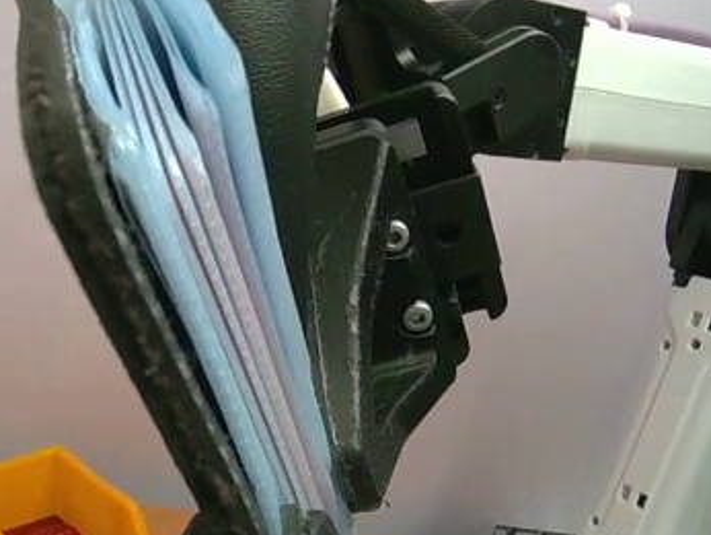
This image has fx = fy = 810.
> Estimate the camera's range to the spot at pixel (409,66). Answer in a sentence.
I'd say 273 mm.
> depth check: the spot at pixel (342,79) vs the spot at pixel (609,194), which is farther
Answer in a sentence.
The spot at pixel (609,194) is the farther one.
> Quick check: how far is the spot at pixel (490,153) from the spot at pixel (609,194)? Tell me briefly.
About 466 mm, straight-line.
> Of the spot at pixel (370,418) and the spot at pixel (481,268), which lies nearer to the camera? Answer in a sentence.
It looks like the spot at pixel (370,418) is nearer.
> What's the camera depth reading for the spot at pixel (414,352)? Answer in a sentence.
It's roughly 191 mm from the lens.
